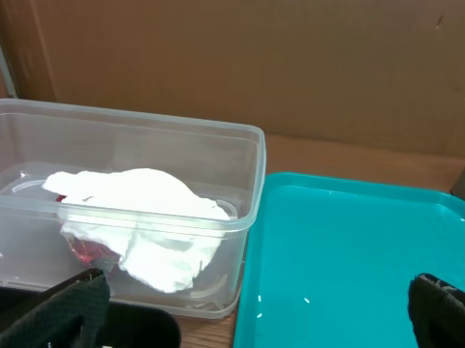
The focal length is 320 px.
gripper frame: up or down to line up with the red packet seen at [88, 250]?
down
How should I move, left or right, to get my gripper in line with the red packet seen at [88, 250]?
left
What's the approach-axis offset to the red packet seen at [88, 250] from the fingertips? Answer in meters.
0.128 m
